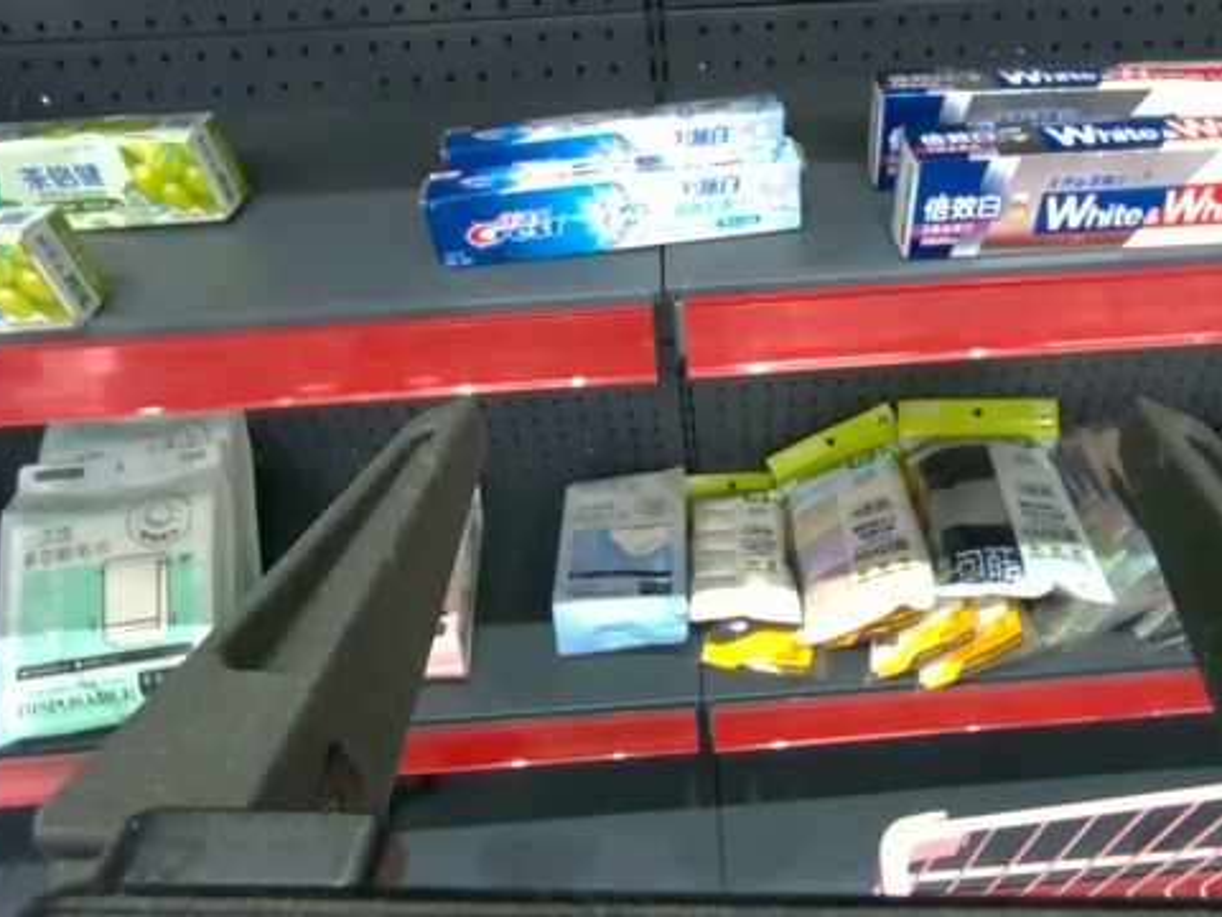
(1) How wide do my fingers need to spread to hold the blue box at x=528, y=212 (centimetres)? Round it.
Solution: 4
